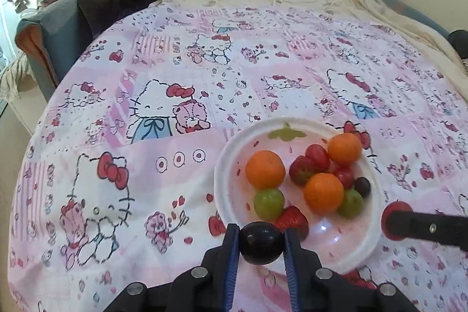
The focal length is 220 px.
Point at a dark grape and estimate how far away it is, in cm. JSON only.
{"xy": [262, 242], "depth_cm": 10.8}
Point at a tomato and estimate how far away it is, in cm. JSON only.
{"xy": [396, 207], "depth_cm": 14.0}
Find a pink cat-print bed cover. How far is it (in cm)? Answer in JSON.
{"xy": [120, 149], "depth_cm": 20.9}
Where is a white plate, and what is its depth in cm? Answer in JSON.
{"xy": [224, 164], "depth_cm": 22.3}
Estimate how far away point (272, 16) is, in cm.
51.6
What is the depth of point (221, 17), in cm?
49.2
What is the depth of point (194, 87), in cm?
28.8
